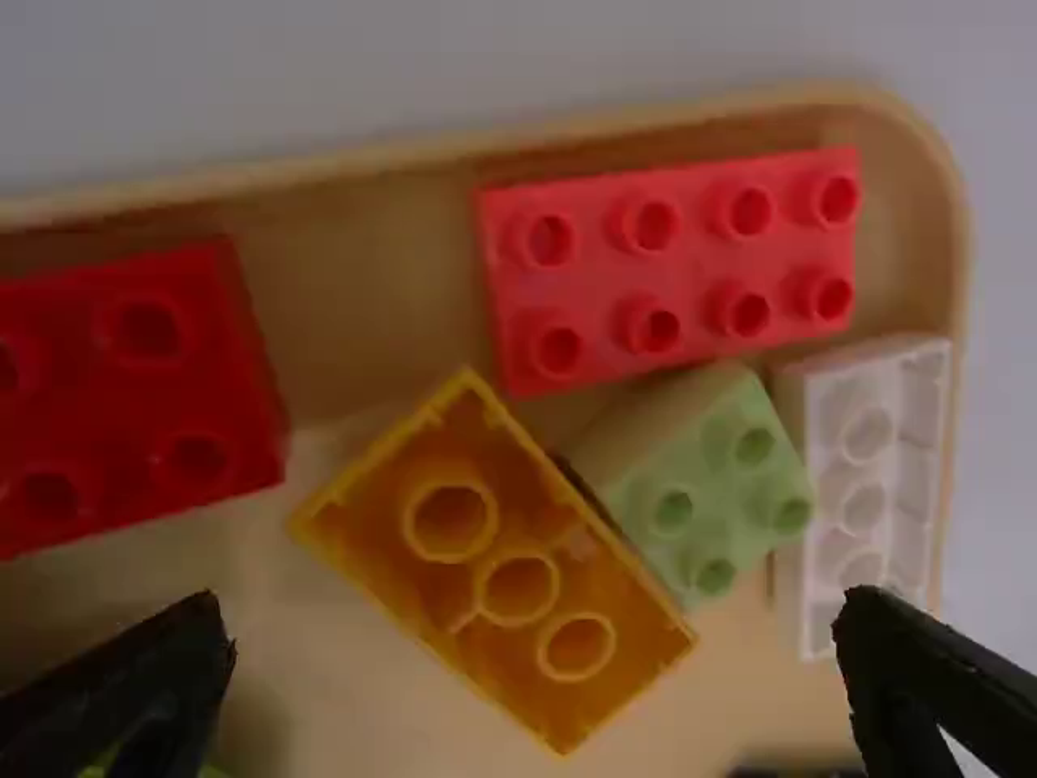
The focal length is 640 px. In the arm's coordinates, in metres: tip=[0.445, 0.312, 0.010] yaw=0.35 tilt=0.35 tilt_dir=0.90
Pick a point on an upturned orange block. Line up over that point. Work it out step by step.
Upturned orange block: pixel (504, 559)
Where the gripper would land: (531, 616)
Gap right in the picture: about -0.004 m
Gap up in the picture: about 0.010 m
Picture right, in the arm's axes = (cos(yaw), sin(yaw)) = (cos(0.35), sin(0.35)) = (0.939, 0.343)
Picture up, in the arm's axes = (-sin(yaw), cos(yaw)) = (-0.343, 0.939)
Move = gap right * picture right + gap up * picture up = -0.004 * (0.939, 0.343) + 0.010 * (-0.343, 0.939) = (-0.007, 0.008) m
Goal = tip + move = (0.445, 0.312) + (-0.007, 0.008) = (0.438, 0.320) m
Distance to move = sqrt((-0.007)^2 + 0.008^2) = 0.011 m
Lined up before the move (within 0.02 m)? 0.011 < 0.02, so yes
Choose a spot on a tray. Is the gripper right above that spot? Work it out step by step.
Tray: pixel (375, 243)
Where the gripper would land: (531, 616)
Gap right in the picture: about -0.018 m
Gap up in the picture: about 0.056 m
Picture right, in the arm's axes = (cos(yaw), sin(yaw)) = (cos(0.35), sin(0.35)) = (0.939, 0.343)
Picture up, in the arm's axes = (-sin(yaw), cos(yaw)) = (-0.343, 0.939)
Move = gap right * picture right + gap up * picture up = -0.018 * (0.939, 0.343) + 0.056 * (-0.343, 0.939) = (-0.036, 0.046) m
Goal = tip + move = (0.445, 0.312) + (-0.036, 0.046) = (0.409, 0.358) m
Distance to move = sqrt((-0.036)^2 + 0.046^2) = 0.058 m
Lined up (within 0.02 m)? 0.058 >= 0.02, so no
